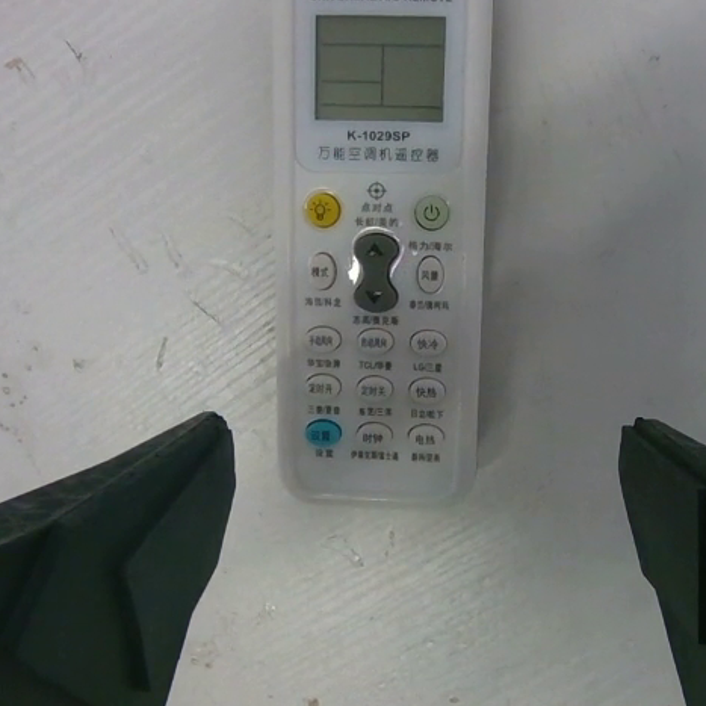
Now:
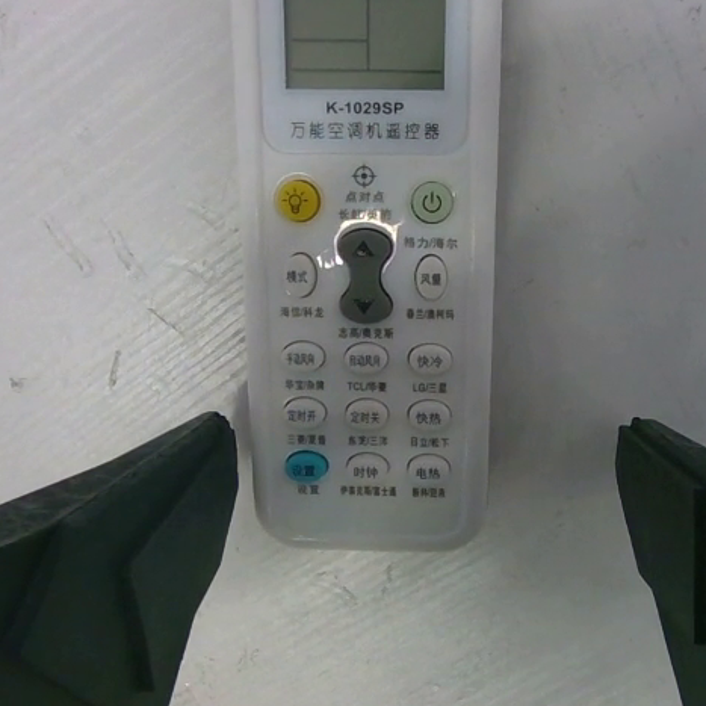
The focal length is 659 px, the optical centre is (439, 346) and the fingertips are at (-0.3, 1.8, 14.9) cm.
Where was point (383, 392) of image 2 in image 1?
[388, 370]
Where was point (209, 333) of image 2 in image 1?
[243, 323]
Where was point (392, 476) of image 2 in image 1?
[395, 443]
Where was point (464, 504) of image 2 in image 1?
[456, 468]
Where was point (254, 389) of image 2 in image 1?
[281, 367]
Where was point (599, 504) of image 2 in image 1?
[578, 475]
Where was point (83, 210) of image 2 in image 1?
[142, 218]
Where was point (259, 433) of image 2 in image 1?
[284, 403]
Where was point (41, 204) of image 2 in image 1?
[107, 213]
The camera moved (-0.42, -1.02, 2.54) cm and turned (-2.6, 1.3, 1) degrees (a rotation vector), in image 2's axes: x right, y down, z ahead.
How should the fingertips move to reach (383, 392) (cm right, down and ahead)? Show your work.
In image 1: (388, 370)
Lens distortion: small
With the camera's turn undone = (388, 370) rotated by (2.6, -1.3, -1) degrees = (373, 341)
Disparity in y = 341 - 392 = -51 px
Pixels from centre = 341 - 346 = -5 px
Depth = (focal length · move down - pixels from centre · move ahead) / disparity = (659 · (-1.02) - (-5) · 2.54) / (-51) = (-672.18 - (-12.7)) / (-51) = -659.48 / (-51) = 12.9 cm
Right of the camera = (x - centre x) · depth / focal length = (383 - 439) · 12.9 / 659 = -1.1 cm
Down from the camera = (y - centre y) · depth / focal length = (392 - 346) · 12.9 / 659 = 0.9 cm
From the fingertips = (right, down, depth) - fingertips = (-1.1, 0.9, 12.9) - (-0.3, 1.8, 14.9) = (-0.8, -0.9, -2.0) cm
If I closed now, would that point be between the fingertips? no
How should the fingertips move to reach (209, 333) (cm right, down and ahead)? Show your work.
In image 1: (243, 323)
Lens distortion: small
With the camera's turn undone = (243, 323) rotated by (2.6, -1.3, -1) degrees = (225, 296)
Disparity in y = 296 - 333 = -37 px
Pixels from centre = 296 - 346 = -50 px
Depth = (focal length · move down - pixels from centre · move ahead) / disparity = (659 · (-1.02) - (-50) · 2.54) / (-37) = (-672.18 - (-127)) / (-37) = -545.18 / (-37) = 14.7 cm
Right of the camera = (x - centre x) · depth / focal length = (209 - 439) · 14.7 / 659 = -5.1 cm
Down from the camera = (y - centre y) · depth / focal length = (333 - 346) · 14.7 / 659 = -0.3 cm
From the fingertips = (right, down, depth) - fingertips = (-5.1, -0.3, 14.7) - (-0.3, 1.8, 14.9) = (-4.8, -2.1, -0.2) cm
If I closed now, would that point be between the fingertips? maybe
